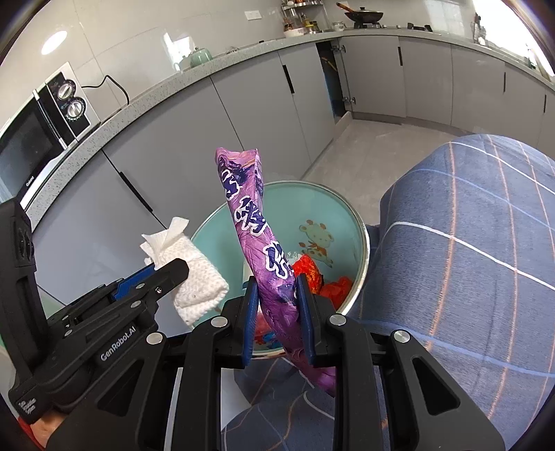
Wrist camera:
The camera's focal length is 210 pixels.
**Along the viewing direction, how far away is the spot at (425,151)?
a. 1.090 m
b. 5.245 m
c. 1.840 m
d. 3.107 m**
a

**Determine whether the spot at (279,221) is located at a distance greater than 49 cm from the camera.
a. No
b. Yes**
a

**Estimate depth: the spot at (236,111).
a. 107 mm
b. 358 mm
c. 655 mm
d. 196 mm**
c

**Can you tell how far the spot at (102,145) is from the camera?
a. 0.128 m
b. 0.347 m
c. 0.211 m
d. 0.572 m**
b

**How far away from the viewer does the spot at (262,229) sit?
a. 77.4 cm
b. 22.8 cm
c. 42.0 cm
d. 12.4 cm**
d

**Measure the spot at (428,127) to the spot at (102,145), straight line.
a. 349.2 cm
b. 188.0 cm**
b

